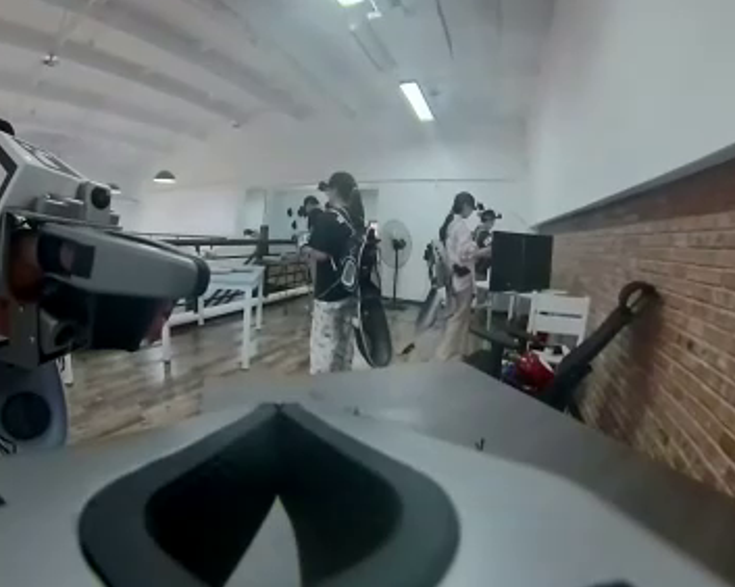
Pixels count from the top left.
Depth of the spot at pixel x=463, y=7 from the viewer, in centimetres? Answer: 217.2 centimetres.
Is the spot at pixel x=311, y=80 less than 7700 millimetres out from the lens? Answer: Yes.
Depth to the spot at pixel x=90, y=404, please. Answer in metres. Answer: 1.558 metres.
